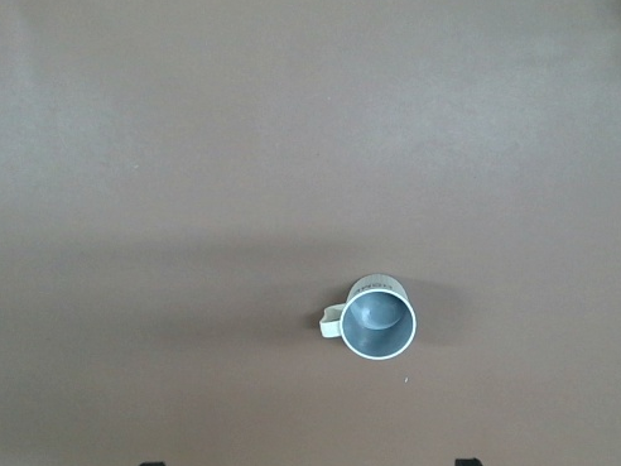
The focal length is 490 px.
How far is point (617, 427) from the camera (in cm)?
65.9
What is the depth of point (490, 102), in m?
0.571
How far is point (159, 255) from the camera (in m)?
0.645
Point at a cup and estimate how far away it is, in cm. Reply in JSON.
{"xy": [374, 322], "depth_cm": 63.7}
